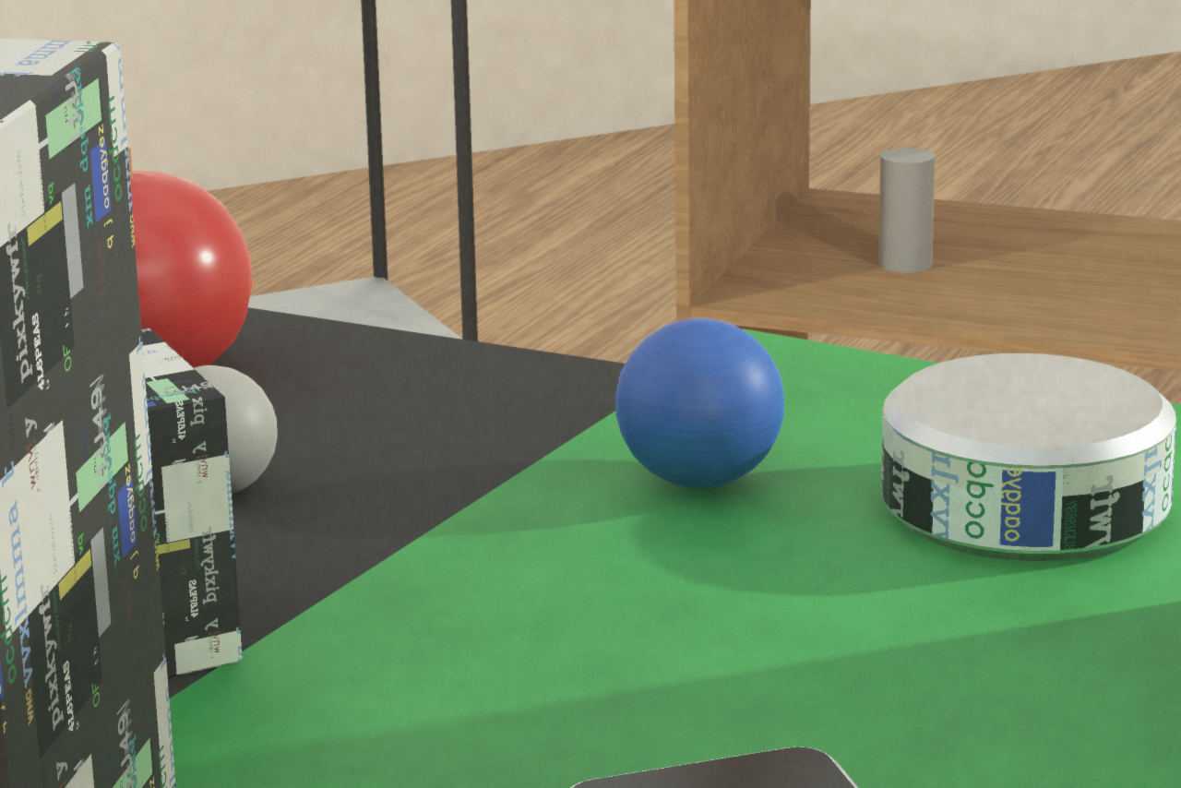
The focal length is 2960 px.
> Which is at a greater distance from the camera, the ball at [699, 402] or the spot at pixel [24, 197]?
the ball at [699, 402]
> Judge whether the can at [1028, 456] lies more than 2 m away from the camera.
no
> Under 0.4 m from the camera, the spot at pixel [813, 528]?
no
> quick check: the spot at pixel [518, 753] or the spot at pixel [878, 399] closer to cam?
the spot at pixel [518, 753]
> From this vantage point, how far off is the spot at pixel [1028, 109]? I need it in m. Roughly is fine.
3.60 m
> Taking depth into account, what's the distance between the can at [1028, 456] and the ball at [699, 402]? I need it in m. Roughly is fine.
0.10 m
